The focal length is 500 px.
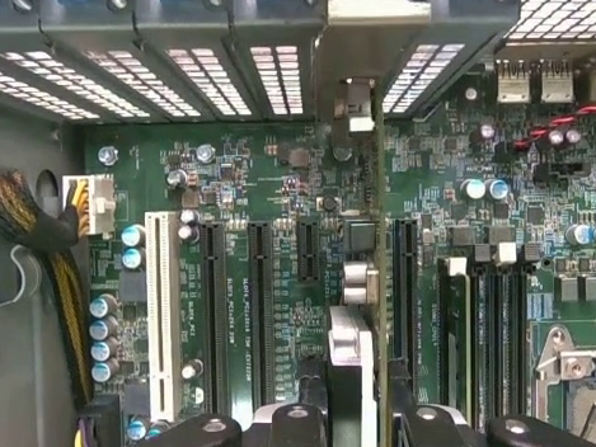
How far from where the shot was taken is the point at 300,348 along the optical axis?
217mm

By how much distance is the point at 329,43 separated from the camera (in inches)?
4.60

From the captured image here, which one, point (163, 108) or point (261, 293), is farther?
point (261, 293)

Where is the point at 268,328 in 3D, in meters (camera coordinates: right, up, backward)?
(-0.012, -0.045, -0.217)

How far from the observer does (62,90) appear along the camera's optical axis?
0.160m

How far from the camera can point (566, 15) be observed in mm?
153

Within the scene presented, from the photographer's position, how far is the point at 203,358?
21.7 centimetres

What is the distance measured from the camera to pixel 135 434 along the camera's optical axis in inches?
8.42

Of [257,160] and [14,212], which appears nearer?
[14,212]

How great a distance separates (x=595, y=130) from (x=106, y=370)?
234 millimetres

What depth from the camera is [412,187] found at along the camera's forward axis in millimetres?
214

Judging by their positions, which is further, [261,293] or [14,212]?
[261,293]

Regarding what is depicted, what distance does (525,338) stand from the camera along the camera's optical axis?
0.211m

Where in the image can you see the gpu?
[352, 352]

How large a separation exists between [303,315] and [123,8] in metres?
0.144

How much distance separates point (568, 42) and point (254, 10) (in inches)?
5.08

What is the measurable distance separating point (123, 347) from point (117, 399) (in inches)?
0.87

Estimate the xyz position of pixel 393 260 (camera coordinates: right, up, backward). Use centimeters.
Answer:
(4.1, -1.6, -21.2)
